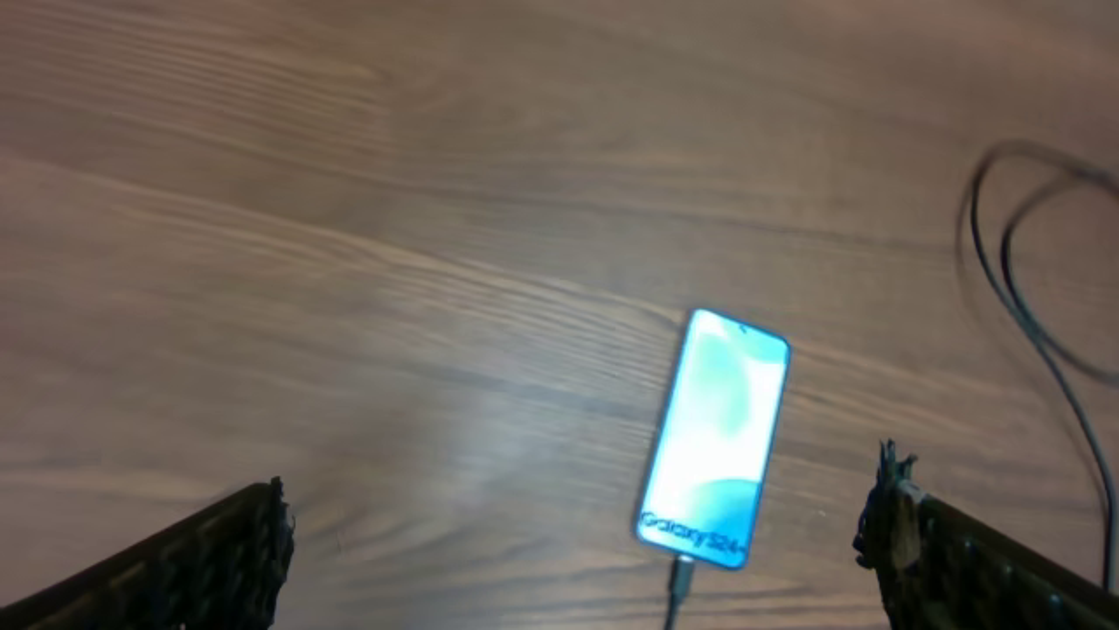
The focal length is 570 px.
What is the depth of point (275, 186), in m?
0.360
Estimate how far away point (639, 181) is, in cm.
41.2
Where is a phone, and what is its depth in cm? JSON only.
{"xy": [696, 513], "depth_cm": 35.6}
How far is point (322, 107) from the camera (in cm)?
37.8
